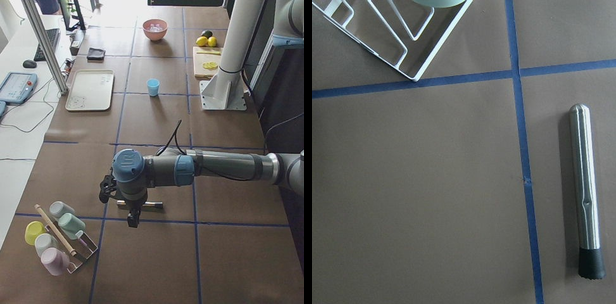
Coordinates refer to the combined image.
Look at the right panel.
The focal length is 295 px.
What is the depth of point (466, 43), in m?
0.358
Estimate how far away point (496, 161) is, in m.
0.363
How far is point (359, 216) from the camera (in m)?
0.359
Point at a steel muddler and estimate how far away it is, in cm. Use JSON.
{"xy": [585, 199], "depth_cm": 35.1}
